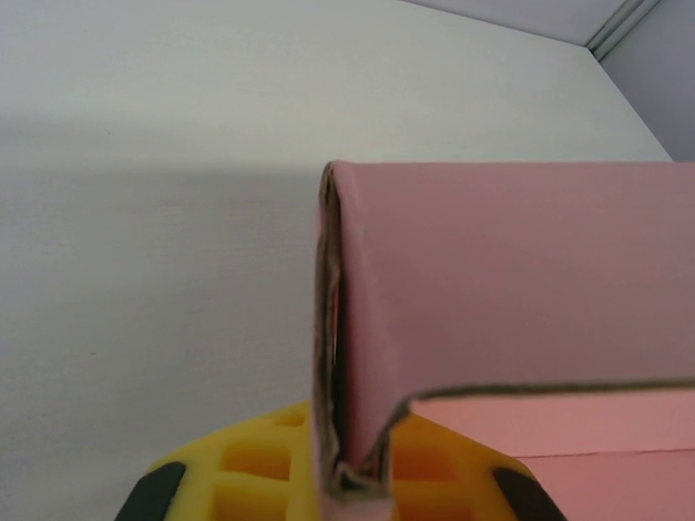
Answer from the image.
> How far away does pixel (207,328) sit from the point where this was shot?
Around 0.216 metres.
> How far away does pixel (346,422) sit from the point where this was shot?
Around 0.079 metres.
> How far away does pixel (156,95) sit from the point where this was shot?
Around 0.276 metres.
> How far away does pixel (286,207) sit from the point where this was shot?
Around 0.273 metres.
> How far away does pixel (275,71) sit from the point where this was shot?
Around 0.333 metres.
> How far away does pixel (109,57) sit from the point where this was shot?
Around 0.276 metres.
